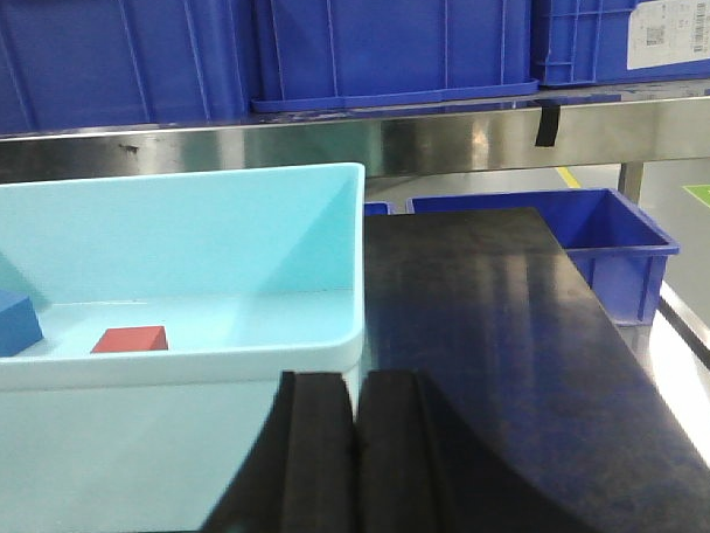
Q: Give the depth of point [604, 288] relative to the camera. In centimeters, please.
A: That's 93.7 cm.
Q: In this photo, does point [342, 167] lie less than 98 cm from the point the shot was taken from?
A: yes
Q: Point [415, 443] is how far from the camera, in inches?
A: Depth: 3.6 in.
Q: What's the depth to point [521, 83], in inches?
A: Somewhere near 27.6 in.
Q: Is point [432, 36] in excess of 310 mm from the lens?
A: yes
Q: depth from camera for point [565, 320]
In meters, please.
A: About 0.389 m.
